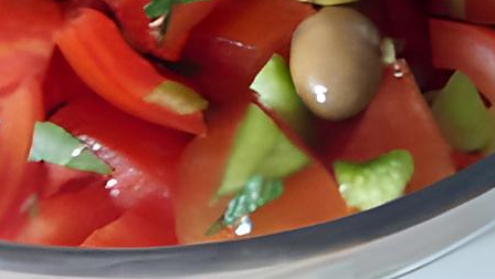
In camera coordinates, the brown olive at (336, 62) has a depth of 0.31 m.
